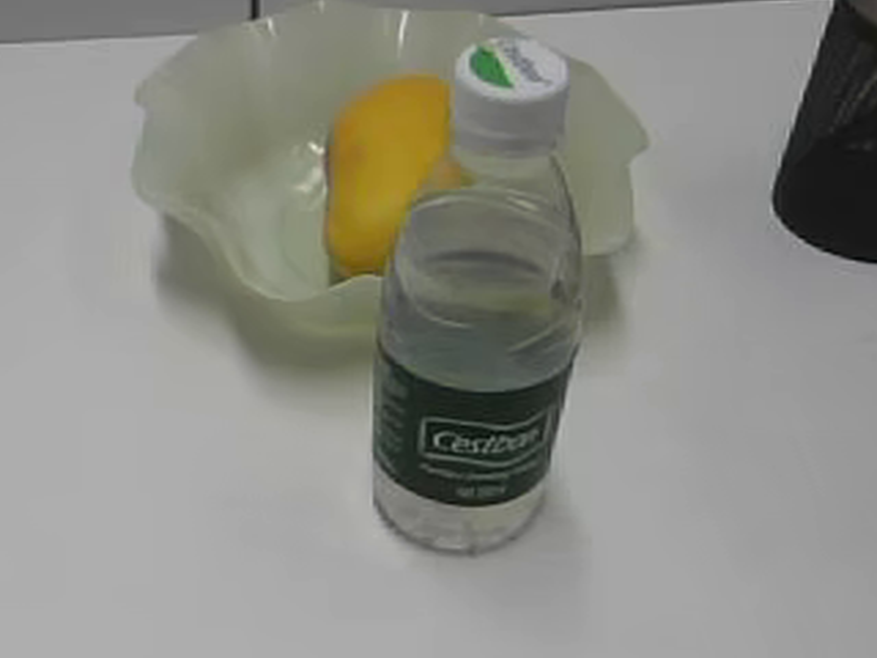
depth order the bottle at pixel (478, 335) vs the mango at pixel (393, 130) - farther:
The mango.
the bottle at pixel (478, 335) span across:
5.9 centimeters.
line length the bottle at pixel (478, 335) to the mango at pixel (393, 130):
18.0 centimeters.
